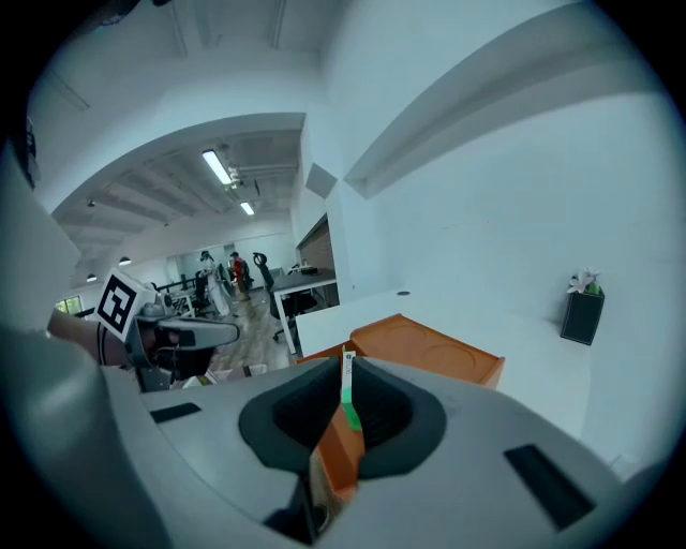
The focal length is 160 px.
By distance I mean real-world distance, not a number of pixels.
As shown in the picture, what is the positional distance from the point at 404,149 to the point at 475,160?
1.069 ft

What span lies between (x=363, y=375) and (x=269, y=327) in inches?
97.55

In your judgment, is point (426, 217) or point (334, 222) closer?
point (426, 217)

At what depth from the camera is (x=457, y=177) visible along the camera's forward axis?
399 mm

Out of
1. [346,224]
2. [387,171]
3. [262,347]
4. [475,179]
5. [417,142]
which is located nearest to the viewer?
[475,179]

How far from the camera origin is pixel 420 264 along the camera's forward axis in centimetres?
64.1

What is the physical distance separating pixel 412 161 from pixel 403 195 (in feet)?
0.488

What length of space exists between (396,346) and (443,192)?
1.679ft

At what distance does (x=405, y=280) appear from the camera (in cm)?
75.0

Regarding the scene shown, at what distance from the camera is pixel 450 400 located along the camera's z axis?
4.7 centimetres

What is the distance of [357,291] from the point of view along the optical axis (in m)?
1.006

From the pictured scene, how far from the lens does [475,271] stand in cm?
41.8

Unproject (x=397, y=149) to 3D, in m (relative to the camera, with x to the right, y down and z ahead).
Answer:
(0.228, -0.557, 0.589)

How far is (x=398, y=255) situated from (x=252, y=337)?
212.3 centimetres

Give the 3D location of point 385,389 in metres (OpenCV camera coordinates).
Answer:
(0.020, 0.057, 0.070)

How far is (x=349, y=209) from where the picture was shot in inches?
37.23

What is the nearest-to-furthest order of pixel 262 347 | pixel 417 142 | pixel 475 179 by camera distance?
pixel 475 179 → pixel 417 142 → pixel 262 347

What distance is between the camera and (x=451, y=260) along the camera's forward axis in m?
0.497

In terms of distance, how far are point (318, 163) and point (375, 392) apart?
112.6cm

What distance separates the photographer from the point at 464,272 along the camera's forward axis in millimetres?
457

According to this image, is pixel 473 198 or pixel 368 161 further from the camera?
pixel 368 161

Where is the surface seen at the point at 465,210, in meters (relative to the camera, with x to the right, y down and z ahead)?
(0.366, -0.199, 0.407)
